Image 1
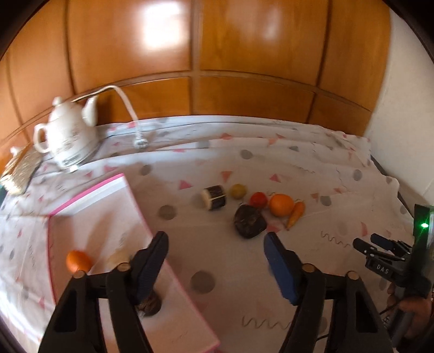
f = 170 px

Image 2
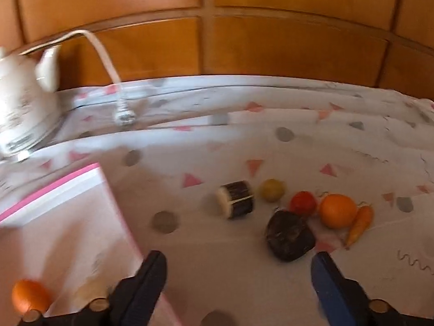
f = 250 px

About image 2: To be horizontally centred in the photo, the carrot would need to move left.
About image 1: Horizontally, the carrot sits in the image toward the right.
